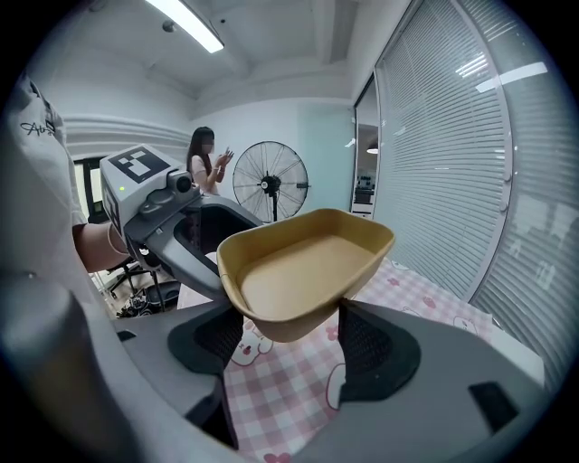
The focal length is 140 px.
For the spot at pixel x=213, y=259 and the spot at pixel x=328, y=245, how much farther from the camera is the first? Answer: ~31.2 centimeters
What depth does the camera see the container at? (Use "null" if it's out of view.) Answer: ~12.2 centimeters
I want to know how far the spot at pixel x=223, y=130 is from the camera. Answer: ~203.1 centimeters
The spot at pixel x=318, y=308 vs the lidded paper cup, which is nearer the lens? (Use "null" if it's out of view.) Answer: null
